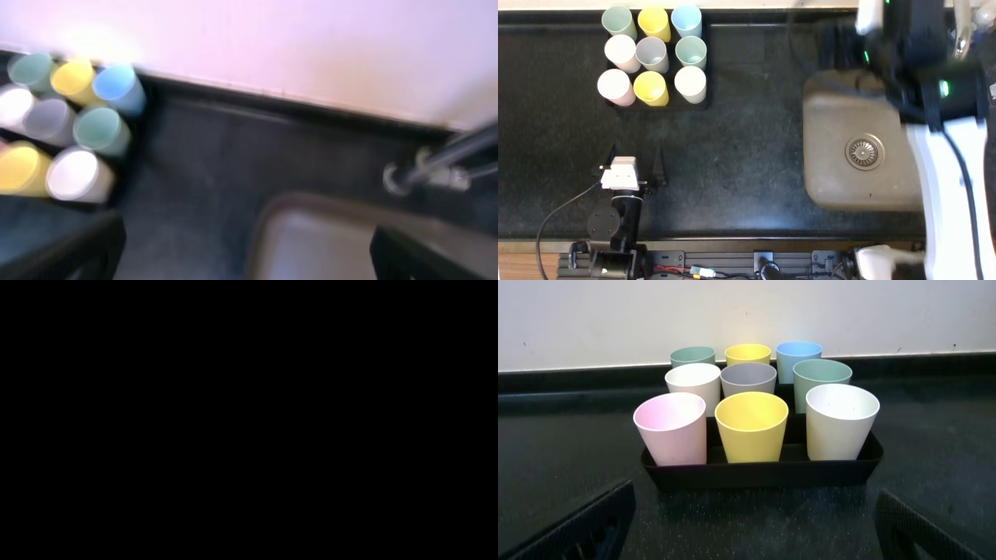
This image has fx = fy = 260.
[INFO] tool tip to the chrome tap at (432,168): 35.3 cm
